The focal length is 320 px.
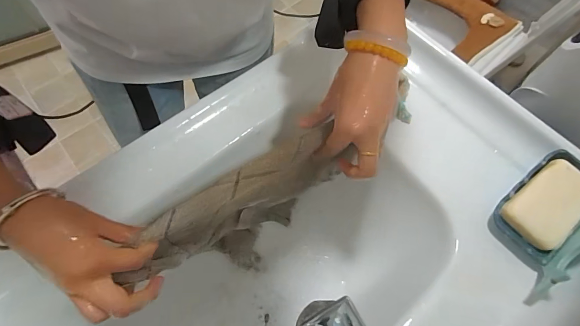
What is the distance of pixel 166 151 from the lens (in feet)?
1.305

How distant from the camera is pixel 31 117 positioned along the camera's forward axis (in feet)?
0.986

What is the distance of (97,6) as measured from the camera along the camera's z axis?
0.938 ft

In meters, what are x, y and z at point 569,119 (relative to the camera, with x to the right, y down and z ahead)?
(0.380, -0.060, 0.444)

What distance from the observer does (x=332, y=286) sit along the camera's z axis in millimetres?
452

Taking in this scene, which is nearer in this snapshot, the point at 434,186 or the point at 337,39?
the point at 337,39

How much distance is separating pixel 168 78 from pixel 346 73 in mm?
324

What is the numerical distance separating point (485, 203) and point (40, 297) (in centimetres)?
53.5

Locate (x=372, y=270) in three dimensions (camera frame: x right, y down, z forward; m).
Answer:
(0.111, 0.145, 0.435)

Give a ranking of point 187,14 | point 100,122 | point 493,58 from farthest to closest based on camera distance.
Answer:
1. point 100,122
2. point 493,58
3. point 187,14

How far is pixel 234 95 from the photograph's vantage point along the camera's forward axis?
438 millimetres

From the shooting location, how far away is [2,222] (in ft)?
0.799

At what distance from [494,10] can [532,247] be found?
958 millimetres

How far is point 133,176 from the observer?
37.7cm

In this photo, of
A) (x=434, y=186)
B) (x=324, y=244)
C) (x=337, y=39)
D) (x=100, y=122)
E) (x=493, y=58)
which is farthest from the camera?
(x=100, y=122)

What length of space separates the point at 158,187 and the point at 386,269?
0.308 metres

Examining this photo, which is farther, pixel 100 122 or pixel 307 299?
pixel 100 122

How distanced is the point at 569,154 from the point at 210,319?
49.3 centimetres

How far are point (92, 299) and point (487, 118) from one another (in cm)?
48.5

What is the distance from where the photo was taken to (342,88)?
319 millimetres

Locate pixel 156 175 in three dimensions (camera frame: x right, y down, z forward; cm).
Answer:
(-16.2, 1.6, 38.9)

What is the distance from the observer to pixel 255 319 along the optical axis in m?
0.434

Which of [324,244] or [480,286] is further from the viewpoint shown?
[324,244]
